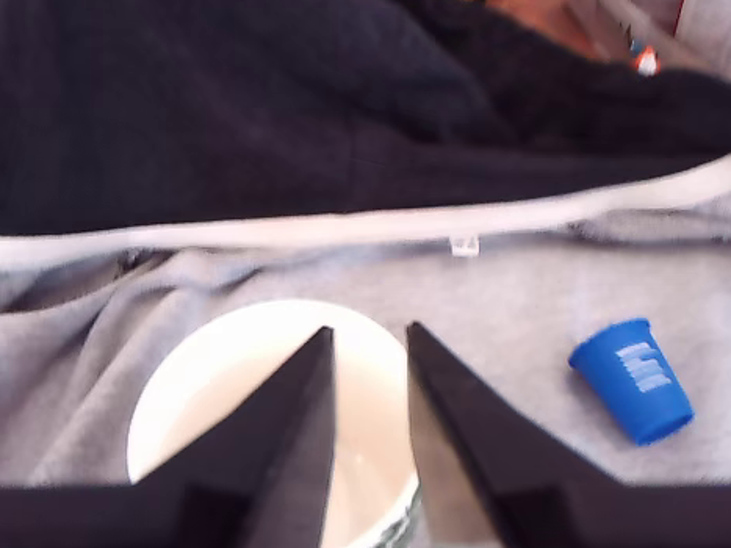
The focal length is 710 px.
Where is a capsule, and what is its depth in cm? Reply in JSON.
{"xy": [633, 379], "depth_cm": 24.8}
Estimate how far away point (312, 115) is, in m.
0.308
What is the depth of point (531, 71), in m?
0.379
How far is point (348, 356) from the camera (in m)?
0.214
